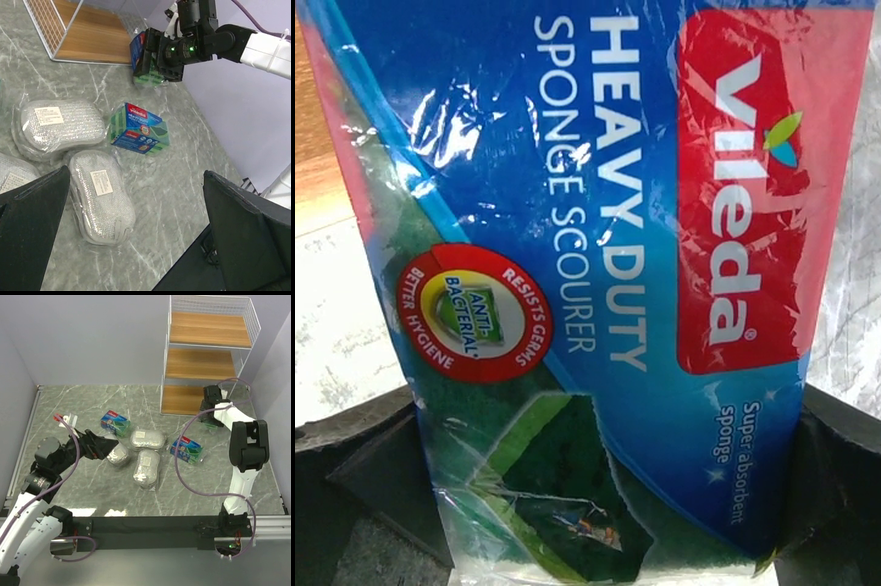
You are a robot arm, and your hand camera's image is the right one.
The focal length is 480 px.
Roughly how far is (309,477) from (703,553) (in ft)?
0.224

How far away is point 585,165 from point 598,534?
66 mm

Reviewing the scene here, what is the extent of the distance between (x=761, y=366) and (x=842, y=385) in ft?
0.460

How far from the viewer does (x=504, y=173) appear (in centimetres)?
6.5

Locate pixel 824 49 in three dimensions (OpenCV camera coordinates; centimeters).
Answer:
(3.0, -3.1, 5.8)

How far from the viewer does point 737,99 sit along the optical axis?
2.37 inches

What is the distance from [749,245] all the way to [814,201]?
11 mm

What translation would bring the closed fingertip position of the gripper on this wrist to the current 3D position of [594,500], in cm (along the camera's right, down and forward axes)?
(-0.8, 1.9, -6.4)

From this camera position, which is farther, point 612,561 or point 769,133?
point 612,561

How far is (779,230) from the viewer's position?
0.067 meters

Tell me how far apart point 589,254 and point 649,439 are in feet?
0.110

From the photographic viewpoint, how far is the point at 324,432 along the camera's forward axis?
8.0 cm

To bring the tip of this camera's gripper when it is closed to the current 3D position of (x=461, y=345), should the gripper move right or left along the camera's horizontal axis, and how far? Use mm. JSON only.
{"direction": "left", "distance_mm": 29}

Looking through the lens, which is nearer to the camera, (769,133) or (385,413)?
(769,133)

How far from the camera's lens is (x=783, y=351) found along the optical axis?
0.074 m

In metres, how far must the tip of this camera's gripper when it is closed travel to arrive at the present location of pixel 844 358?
0.101

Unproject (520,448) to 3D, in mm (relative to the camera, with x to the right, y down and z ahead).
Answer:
(-11, 26, 82)

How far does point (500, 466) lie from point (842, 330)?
152 millimetres

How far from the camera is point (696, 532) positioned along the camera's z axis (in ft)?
0.287

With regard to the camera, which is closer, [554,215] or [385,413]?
[554,215]

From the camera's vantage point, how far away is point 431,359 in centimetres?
7.8

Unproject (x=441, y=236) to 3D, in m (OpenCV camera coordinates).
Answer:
(-0.020, -0.008, 0.069)

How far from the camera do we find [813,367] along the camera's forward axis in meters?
0.186

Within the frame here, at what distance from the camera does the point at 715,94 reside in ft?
0.197

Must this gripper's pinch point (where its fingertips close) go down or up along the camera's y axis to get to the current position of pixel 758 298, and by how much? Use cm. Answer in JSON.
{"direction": "up", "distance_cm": 1.7}
